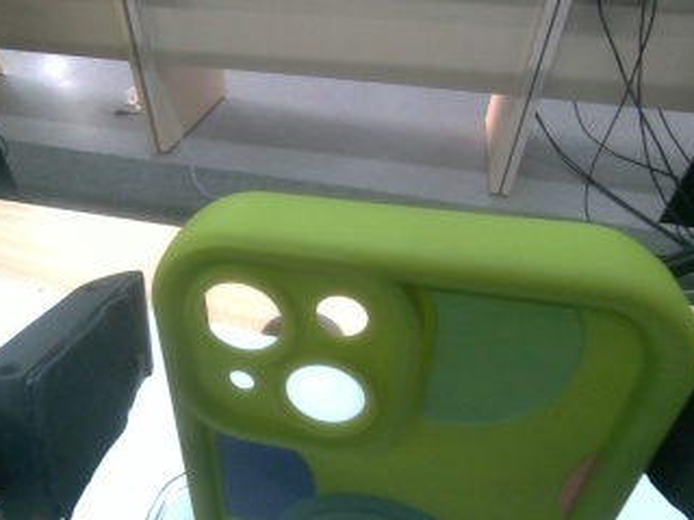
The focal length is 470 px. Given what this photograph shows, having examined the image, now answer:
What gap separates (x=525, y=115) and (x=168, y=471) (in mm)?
1423

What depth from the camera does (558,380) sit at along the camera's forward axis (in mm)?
60

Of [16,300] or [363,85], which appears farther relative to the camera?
[363,85]

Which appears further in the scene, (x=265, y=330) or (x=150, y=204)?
(x=150, y=204)

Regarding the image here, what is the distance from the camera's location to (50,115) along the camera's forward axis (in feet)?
6.068

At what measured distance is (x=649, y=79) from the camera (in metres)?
1.247

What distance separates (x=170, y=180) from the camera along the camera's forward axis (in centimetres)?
152.1

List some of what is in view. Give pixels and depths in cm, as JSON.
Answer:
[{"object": "lime-green phone case", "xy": [456, 358], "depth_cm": 6.0}]

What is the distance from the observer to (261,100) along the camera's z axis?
203.5cm

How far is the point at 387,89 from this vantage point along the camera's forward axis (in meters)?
2.169

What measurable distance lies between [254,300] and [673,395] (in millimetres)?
245

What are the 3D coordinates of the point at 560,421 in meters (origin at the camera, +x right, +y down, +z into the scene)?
(0.027, 0.021, 0.063)

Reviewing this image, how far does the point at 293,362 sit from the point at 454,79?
56.36 inches

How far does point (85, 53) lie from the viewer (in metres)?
1.445

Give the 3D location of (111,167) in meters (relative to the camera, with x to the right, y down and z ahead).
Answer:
(-0.815, -0.319, 1.566)

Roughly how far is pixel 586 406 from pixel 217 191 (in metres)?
1.509

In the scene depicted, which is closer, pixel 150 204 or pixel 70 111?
pixel 150 204

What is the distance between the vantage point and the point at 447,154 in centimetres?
173.6
